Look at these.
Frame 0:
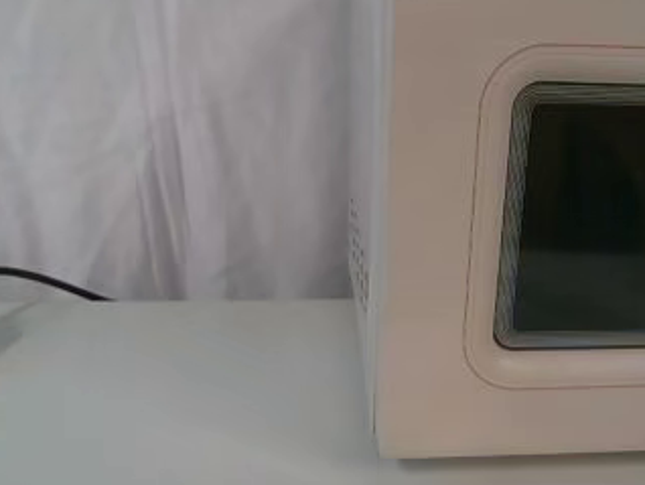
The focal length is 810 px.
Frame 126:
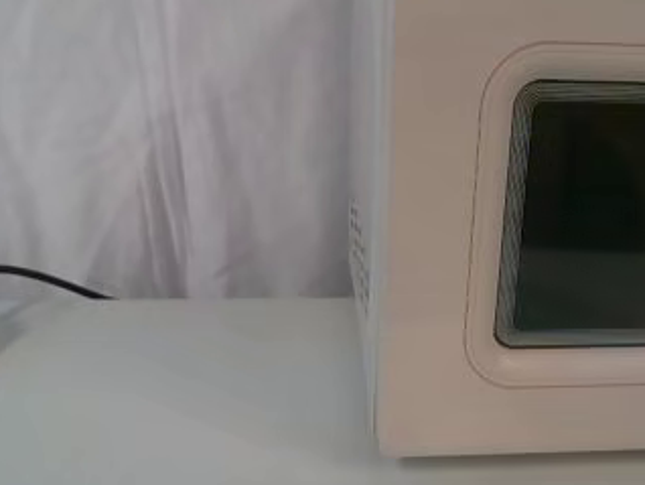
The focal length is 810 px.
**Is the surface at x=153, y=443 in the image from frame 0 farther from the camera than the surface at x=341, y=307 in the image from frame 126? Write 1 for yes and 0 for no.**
0

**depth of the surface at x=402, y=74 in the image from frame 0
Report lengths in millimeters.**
321 millimeters

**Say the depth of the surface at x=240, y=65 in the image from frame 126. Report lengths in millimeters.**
643 millimeters

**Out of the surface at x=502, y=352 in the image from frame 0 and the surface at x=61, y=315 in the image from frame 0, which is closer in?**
the surface at x=502, y=352 in the image from frame 0

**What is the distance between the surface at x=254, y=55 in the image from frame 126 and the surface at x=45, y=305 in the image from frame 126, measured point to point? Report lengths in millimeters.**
247 millimeters

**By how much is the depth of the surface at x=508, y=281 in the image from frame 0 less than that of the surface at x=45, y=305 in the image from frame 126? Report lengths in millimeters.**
262 millimeters

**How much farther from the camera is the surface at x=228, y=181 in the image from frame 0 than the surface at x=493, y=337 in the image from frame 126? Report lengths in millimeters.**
304 millimeters

